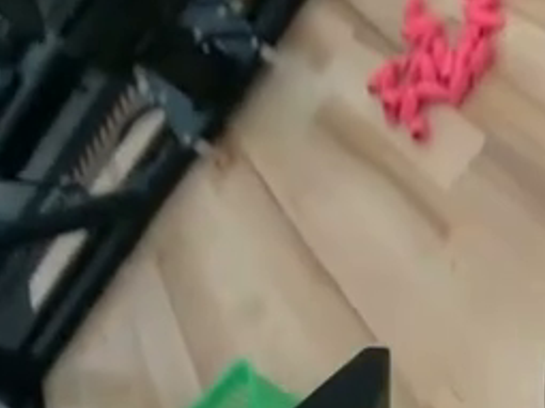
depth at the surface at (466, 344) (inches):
13.8
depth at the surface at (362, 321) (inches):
16.5
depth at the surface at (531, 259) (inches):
13.3
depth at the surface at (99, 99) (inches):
39.3
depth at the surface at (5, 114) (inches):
43.3
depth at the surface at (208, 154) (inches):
26.7
